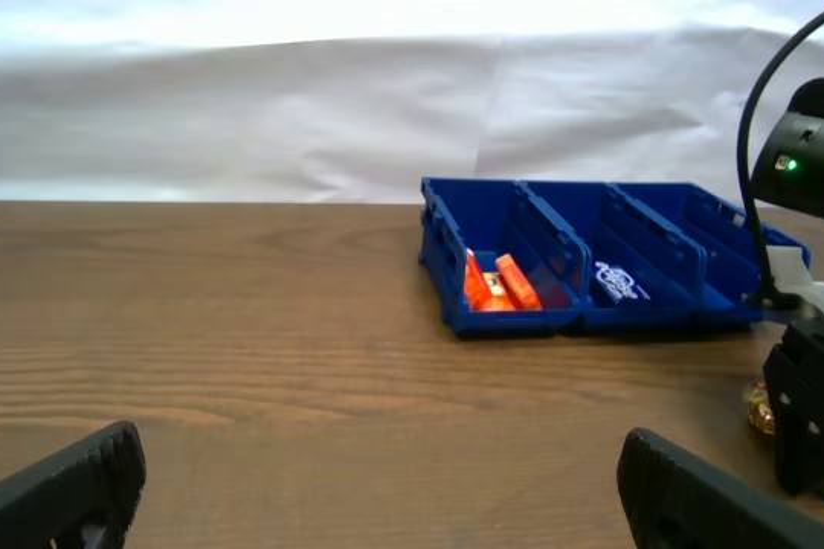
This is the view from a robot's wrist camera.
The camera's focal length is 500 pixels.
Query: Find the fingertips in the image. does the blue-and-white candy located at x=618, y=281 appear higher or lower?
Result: Higher.
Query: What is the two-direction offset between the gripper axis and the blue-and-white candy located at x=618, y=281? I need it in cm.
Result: Right 20.0 centimeters; down 12.8 centimeters.
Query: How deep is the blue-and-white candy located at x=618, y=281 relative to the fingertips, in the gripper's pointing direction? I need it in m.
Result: 0.335 meters.
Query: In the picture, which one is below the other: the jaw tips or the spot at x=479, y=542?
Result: The spot at x=479, y=542.
